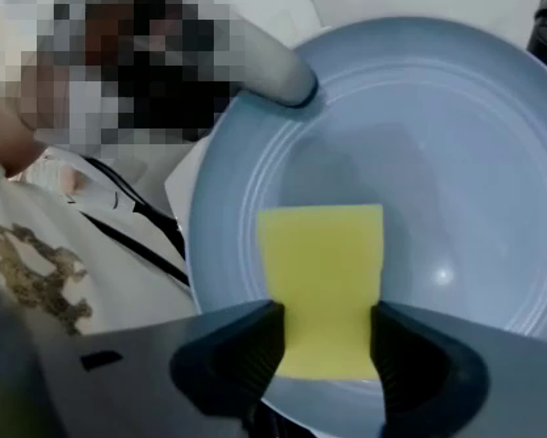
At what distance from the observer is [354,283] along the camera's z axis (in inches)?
3.39

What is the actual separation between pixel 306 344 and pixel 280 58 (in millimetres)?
144

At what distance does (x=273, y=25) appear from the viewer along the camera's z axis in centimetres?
26.3

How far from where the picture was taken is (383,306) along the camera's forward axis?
0.259 ft

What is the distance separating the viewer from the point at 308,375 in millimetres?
100

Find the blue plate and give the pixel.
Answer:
(465, 173)

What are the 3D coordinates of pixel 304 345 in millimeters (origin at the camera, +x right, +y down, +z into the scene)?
(14, 69, 97)

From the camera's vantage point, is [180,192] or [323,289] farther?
[180,192]

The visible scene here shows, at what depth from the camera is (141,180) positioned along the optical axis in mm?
344

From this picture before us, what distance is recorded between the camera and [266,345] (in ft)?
0.27

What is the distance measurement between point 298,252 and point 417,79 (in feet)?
0.42

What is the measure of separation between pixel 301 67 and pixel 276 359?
14.6 centimetres

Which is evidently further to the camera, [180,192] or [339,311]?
[180,192]

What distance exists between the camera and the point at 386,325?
6.8cm

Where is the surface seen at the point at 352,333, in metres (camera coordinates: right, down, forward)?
(0.037, 0.059, 0.087)

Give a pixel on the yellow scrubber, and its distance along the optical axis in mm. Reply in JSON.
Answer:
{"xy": [320, 265], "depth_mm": 91}

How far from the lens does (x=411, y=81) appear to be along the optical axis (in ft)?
0.28

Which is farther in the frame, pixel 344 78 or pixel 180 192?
pixel 180 192

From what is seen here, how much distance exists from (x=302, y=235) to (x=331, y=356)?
68 millimetres
